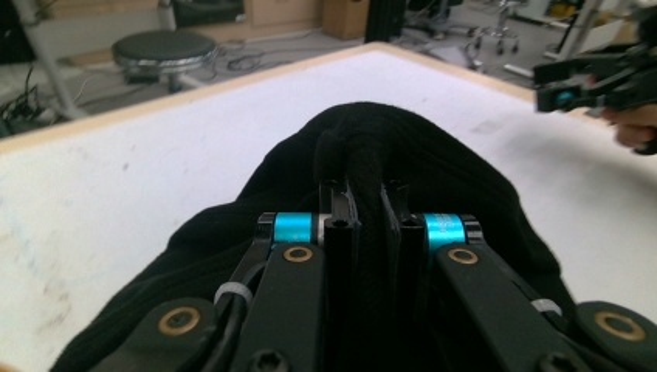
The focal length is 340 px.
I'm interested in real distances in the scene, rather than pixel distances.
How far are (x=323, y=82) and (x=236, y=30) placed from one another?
2.571 metres

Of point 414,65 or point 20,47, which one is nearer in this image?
point 414,65

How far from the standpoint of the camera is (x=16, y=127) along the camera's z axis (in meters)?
1.484

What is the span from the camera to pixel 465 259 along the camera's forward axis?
0.230 feet

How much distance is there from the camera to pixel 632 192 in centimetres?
34.9

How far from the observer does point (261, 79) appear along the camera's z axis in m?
0.511

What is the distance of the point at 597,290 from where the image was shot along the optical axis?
24.7cm

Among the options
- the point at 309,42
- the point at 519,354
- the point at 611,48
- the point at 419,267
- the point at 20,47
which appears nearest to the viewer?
the point at 519,354

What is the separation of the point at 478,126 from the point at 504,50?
134.60 inches

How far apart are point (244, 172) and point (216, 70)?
214.3 cm

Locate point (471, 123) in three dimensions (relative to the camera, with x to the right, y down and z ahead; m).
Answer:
(0.191, -0.084, 0.447)

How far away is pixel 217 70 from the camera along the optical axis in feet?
7.314

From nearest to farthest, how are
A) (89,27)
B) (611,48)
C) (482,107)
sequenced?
(611,48) < (482,107) < (89,27)

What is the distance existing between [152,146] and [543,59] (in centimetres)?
368.8

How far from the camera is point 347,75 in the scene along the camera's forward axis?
0.552 metres

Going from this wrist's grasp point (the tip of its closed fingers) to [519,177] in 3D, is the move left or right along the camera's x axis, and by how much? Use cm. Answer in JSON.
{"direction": "right", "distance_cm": 19.4}

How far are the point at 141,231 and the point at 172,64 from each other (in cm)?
90.9

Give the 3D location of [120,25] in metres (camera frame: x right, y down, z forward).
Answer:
(-1.006, -0.775, 1.609)

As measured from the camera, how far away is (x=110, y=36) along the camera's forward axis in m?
1.596

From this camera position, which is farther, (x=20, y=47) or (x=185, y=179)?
(x=20, y=47)

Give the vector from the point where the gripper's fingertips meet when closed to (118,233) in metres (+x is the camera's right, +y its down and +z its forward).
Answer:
(-0.171, 0.029, 0.143)

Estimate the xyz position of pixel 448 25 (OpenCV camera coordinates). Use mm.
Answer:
(1231, -1649, 3434)

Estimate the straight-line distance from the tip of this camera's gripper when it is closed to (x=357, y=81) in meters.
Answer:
0.453

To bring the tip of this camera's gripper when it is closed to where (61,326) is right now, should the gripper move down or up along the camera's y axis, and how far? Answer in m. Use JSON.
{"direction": "down", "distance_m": 0.076}

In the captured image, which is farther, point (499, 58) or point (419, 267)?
point (499, 58)

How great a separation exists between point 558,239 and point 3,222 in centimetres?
44.9

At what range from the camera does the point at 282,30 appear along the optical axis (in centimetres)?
298.6
